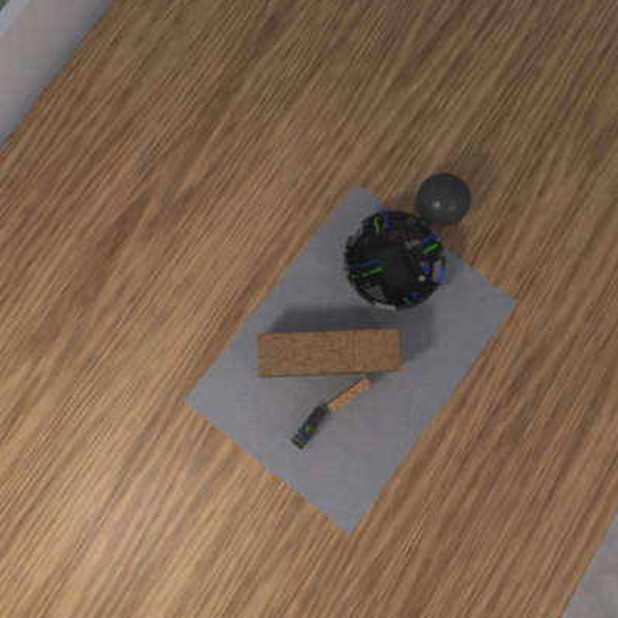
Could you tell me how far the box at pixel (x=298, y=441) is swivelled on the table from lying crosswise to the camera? approx. 52 deg
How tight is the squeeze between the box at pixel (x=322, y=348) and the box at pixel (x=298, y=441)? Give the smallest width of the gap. approx. 36 mm
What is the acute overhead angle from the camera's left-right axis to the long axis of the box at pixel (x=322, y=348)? approx. 3 deg
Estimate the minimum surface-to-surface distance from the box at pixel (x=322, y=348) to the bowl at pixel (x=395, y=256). approx. 25 mm
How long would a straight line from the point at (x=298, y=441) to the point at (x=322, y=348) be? approx. 119 mm
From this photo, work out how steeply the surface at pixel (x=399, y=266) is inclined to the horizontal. approx. 0 deg
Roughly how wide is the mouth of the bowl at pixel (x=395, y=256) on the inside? approx. 113 mm
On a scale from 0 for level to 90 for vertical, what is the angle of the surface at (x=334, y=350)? approx. 0 deg
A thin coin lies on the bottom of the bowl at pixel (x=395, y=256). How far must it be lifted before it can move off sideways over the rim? approx. 39 mm
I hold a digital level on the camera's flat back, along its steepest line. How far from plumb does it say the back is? approx. 81 deg
